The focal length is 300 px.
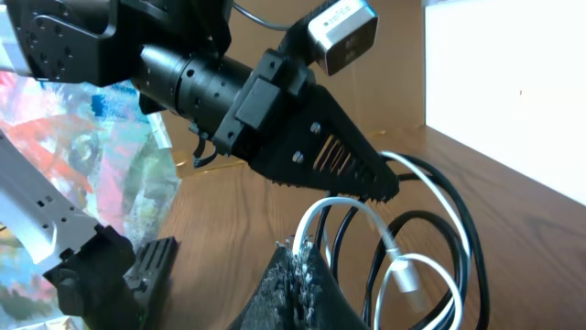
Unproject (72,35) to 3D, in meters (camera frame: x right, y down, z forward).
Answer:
(-0.138, -0.081, 0.186)

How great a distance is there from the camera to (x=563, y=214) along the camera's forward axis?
1.611 ft

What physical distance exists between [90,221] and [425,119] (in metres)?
0.935

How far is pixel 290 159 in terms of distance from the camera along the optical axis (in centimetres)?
17.9

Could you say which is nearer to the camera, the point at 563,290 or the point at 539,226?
the point at 563,290

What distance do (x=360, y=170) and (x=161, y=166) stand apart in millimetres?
871

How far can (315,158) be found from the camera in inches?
7.17

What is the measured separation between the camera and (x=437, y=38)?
2.691ft

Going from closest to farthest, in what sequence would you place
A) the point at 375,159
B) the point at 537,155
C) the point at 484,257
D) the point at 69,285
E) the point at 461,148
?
the point at 375,159 → the point at 69,285 → the point at 484,257 → the point at 537,155 → the point at 461,148

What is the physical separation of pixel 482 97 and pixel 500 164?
0.161 meters

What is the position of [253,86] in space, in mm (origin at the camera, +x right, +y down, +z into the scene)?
(-20, -42, 162)

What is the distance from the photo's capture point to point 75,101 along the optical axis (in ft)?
2.736

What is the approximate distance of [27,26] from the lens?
0.192m

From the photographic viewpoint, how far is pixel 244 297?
1.504 ft

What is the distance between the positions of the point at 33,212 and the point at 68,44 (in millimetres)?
240

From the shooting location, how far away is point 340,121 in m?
0.181

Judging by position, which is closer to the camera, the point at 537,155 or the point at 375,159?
the point at 375,159

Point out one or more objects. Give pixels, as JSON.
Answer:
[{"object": "white plug", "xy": [403, 276]}]
